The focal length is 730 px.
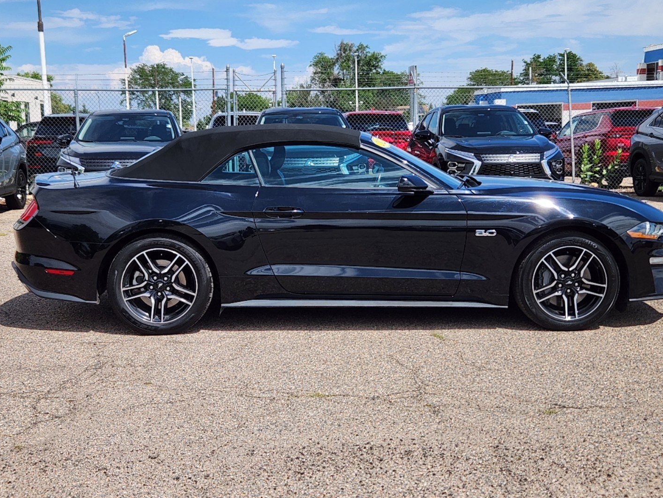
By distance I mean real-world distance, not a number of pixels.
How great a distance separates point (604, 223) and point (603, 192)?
1.35ft

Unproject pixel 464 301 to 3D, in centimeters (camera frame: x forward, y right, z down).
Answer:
(519, 94, 37)

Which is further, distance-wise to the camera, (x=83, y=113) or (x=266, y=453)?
(x=83, y=113)

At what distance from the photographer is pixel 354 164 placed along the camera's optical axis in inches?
207

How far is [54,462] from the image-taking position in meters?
3.22

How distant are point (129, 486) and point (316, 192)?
266cm

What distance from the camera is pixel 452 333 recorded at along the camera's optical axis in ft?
16.9

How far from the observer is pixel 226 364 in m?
4.52

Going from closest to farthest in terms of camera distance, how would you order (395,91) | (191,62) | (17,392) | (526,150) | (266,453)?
1. (266,453)
2. (17,392)
3. (526,150)
4. (395,91)
5. (191,62)

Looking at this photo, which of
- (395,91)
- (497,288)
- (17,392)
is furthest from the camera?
(395,91)

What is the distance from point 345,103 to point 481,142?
68.3ft

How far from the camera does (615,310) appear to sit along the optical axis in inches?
227

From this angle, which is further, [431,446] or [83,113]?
[83,113]

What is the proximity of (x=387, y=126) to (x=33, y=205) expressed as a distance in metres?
12.7

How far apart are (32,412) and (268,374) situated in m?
1.30

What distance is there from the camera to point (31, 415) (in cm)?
375

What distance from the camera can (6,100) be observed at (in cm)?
2488

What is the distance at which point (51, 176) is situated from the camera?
571 cm

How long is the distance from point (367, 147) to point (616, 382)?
231 cm

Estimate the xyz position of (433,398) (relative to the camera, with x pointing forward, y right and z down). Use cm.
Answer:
(391, 54, 80)

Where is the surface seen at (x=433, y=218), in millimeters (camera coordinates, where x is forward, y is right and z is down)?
(5105, 709, -211)

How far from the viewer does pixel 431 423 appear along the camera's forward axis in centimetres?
359

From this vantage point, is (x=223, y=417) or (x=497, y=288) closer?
(x=223, y=417)
